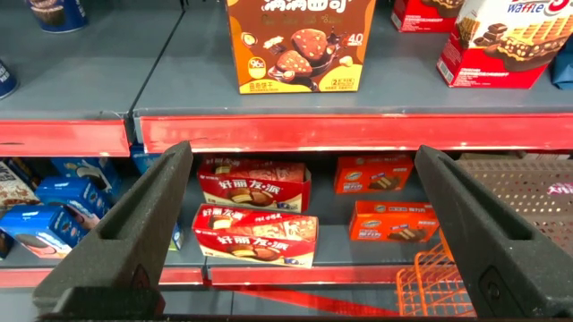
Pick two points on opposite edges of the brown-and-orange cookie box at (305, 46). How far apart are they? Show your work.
Real size ≈ 12.8 cm
Edges: (233, 46), (365, 46)
Apparent size = 365 − 233 = 132 px
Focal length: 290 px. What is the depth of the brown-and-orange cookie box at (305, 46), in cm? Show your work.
Depth = focal length × real size / apparent size = 290 × 12.8 / 132 = 28.1 cm
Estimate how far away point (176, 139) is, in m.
0.30
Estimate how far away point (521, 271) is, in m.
0.07
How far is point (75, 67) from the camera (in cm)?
35.5
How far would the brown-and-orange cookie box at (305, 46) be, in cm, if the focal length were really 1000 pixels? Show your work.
Depth = focal length × real size / apparent size = 1000 × 12.8 / 132 = 97.0 cm
